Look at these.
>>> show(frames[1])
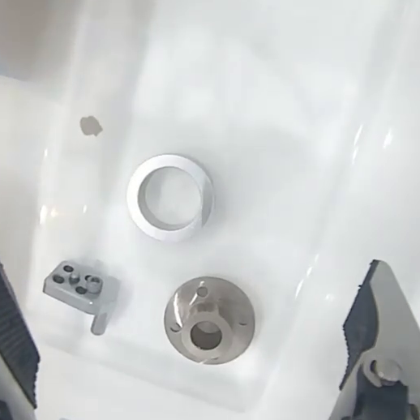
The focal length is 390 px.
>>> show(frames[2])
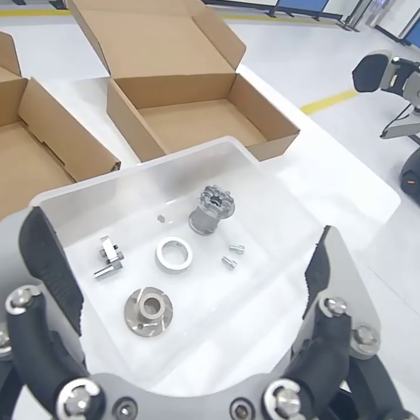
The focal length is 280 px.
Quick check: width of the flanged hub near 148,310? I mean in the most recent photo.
2 inches.
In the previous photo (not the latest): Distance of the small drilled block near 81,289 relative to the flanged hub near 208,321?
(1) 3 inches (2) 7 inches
1
